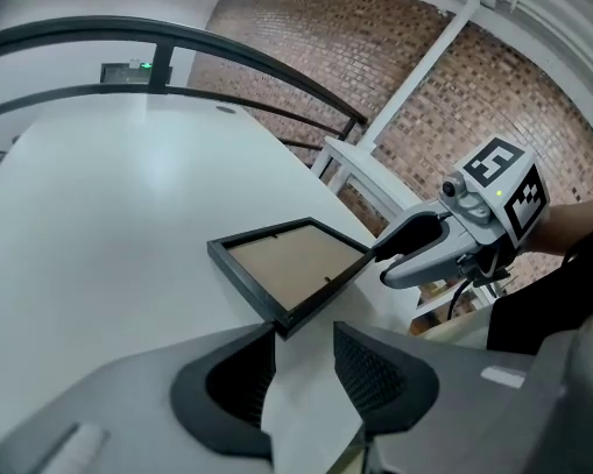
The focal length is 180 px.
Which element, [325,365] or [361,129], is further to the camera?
[361,129]

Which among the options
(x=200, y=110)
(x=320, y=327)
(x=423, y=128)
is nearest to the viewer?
(x=320, y=327)

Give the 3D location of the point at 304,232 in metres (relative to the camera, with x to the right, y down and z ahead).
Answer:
(0.010, -0.006, 0.223)

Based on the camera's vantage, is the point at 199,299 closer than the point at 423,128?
Yes

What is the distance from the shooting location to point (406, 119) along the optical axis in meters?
1.20

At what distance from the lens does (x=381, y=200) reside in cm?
79.9

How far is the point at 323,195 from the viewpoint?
0.36 meters

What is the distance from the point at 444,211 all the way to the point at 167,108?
57.8cm

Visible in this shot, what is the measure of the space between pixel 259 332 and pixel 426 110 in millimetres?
1840

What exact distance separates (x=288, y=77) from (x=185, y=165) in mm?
846

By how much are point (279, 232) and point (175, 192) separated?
13.4 cm

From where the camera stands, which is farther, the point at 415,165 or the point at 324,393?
the point at 415,165

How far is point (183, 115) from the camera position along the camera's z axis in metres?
0.33

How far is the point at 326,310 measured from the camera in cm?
17.8

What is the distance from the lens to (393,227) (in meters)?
0.20

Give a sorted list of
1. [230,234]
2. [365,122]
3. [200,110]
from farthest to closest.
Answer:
[365,122] > [200,110] > [230,234]

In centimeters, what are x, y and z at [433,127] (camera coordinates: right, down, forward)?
(111.4, -91.4, 107.6)

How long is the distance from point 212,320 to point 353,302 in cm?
15.9

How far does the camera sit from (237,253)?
0.16m

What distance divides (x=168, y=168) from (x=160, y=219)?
98 mm

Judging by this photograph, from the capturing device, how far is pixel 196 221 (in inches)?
6.92

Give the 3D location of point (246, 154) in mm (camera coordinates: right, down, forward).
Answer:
(-100, -163, 325)

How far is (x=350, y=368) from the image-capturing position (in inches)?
3.01
